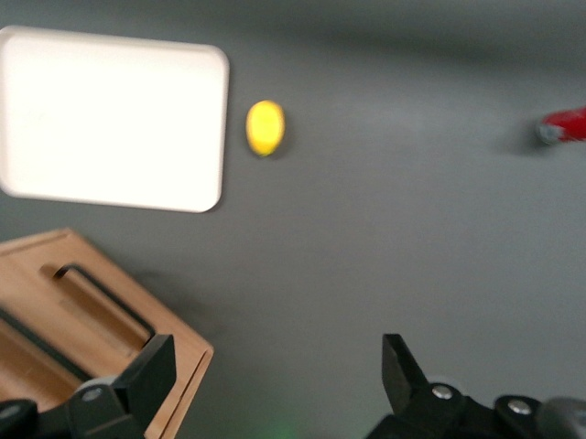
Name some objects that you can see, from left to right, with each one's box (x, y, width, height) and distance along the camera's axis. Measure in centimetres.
- white tray: [0, 27, 229, 185], 58.8 cm
- wooden drawer box: [0, 230, 213, 209], 47.0 cm
- yellow egg: [246, 101, 39, 55], 55.1 cm
- red can: [537, 108, 49, 36], 51.9 cm

